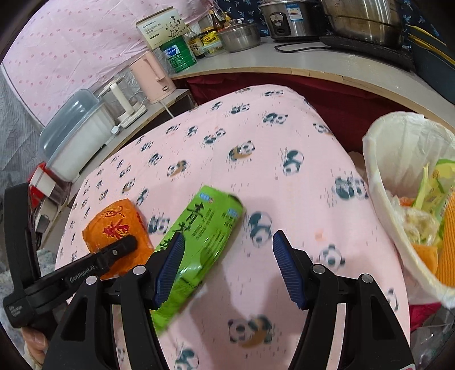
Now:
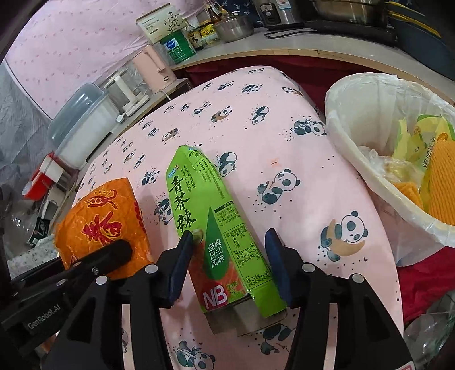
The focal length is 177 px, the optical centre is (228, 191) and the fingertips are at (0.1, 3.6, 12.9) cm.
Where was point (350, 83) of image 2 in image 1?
[384, 124]
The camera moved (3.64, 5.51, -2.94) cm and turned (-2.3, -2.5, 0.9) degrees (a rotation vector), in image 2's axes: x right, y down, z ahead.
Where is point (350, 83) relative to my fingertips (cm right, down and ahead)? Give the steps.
Same point in image 1: (384, 124)
Lens distortion: too large to triangulate
Depth ≈ 15.9 cm
Right of the camera ≈ 16.2 cm
Down from the camera ≈ -14.4 cm
Offset = (right, down, depth) - fingertips = (16.2, -14.4, 15.9) - (0.1, 3.6, 12.9) = (16.1, -18.0, 3.0) cm
Between the fingers? no
